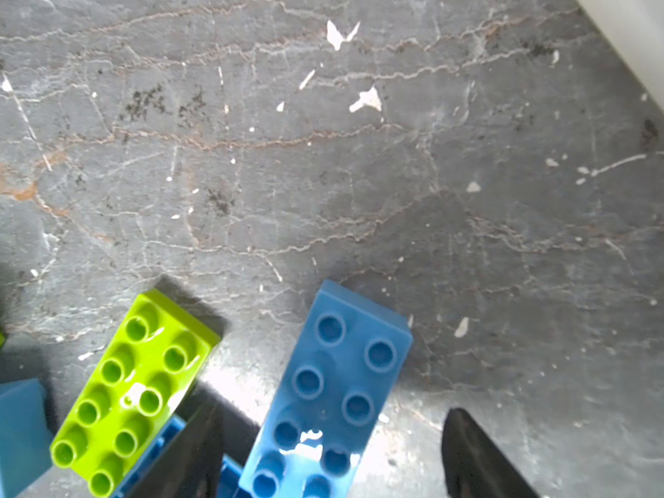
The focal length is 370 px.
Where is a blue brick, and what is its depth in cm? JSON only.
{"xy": [355, 339], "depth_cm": 11.1}
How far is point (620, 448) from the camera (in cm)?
12.4
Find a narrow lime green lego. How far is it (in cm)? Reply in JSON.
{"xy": [158, 348], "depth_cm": 12.9}
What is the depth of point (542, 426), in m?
0.126
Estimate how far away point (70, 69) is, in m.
0.141
